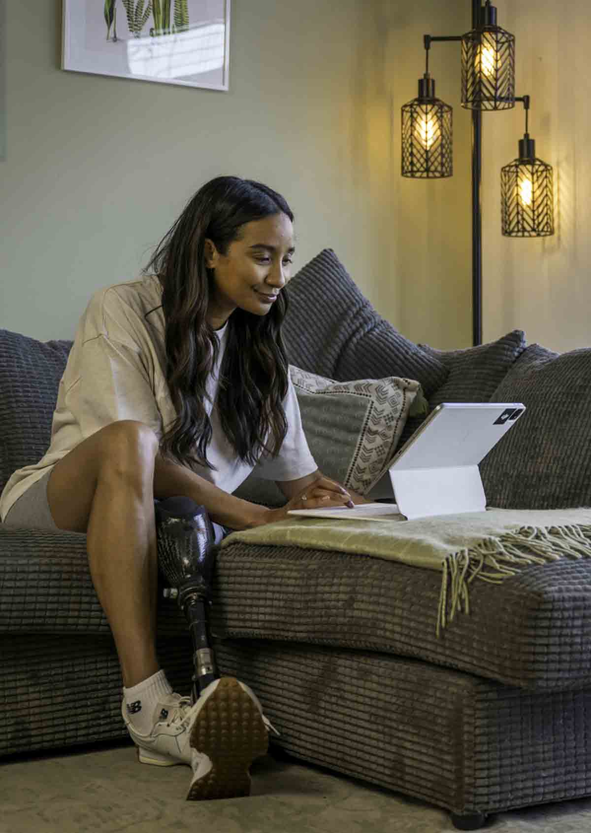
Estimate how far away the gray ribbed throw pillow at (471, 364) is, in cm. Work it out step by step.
Edge pixels: (430, 407), (523, 333)
True size ≈ 26.8 cm
Apparent size = √((523 − 430)² + (407 − 333)²) = 119 px
Focal length ≈ 1150 px
Depth = focal length × true size / apparent size = 1150 × 26.8 / 119 = 259.0 cm
